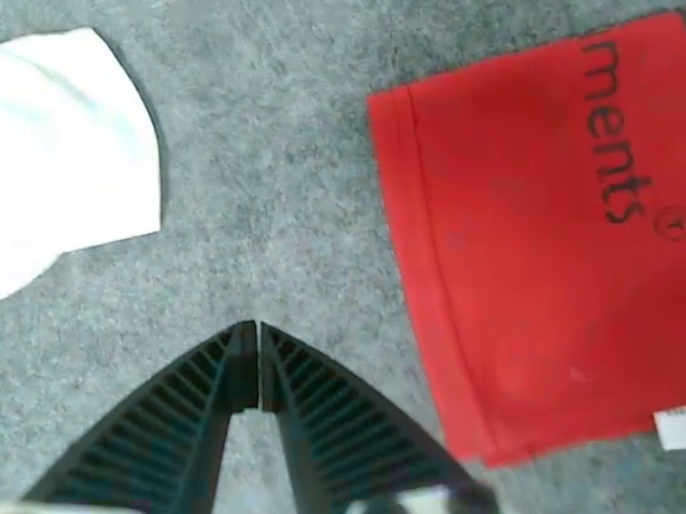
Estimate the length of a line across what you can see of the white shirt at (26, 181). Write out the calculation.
Physical span ≈ 11.1 cm
Endpoints: (26, 35), (26, 284)
Span in the image = 284 - 35 = 249 px
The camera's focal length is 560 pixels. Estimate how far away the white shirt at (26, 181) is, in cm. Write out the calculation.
Depth = focal length × physical span / span in the image = 560 × 11.1 / 249 = 25.0 cm
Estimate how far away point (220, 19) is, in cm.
23.9
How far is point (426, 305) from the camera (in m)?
0.22
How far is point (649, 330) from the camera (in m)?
0.20
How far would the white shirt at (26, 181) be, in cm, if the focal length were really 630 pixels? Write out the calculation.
Depth = focal length × physical span / span in the image = 630 × 11.1 / 249 = 28.1 cm
